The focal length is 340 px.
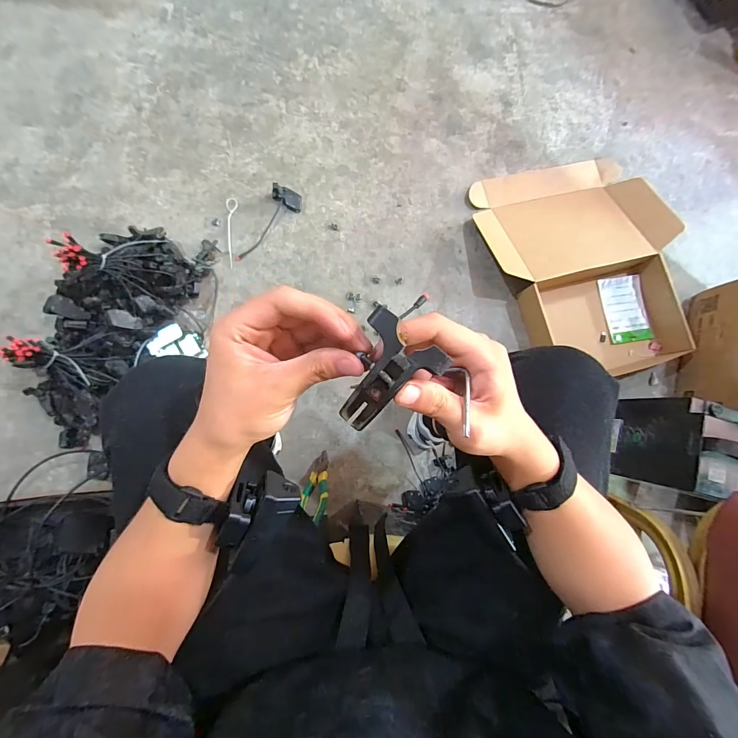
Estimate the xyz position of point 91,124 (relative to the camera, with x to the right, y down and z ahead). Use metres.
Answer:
(-0.705, -0.621, 0.874)

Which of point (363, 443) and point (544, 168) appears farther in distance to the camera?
point (544, 168)

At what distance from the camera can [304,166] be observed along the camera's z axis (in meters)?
0.905

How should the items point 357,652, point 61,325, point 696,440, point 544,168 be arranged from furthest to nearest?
point 544,168
point 61,325
point 696,440
point 357,652

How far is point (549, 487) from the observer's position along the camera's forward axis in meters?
0.254

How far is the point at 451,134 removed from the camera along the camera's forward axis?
37.60 inches

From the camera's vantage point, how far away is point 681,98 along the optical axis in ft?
3.456

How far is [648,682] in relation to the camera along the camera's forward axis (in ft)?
0.782

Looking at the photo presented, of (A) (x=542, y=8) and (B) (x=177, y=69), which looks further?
(A) (x=542, y=8)

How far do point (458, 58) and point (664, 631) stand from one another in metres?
1.307

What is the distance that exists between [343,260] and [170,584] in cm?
77.9

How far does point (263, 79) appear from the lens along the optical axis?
93.0 cm

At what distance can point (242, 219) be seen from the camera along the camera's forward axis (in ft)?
2.860

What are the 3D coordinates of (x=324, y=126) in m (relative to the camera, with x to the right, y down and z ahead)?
(-0.120, -0.652, 0.928)

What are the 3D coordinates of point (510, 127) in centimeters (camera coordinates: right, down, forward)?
(40.3, -68.6, 98.0)

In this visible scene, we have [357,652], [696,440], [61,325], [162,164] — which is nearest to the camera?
[357,652]

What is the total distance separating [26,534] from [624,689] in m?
0.958

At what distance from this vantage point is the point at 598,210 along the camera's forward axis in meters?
0.968

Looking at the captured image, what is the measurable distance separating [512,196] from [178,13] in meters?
1.040

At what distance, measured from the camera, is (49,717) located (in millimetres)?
222

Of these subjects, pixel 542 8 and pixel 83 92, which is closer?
pixel 83 92

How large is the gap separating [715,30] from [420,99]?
3.432 feet

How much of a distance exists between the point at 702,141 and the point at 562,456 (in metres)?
1.399
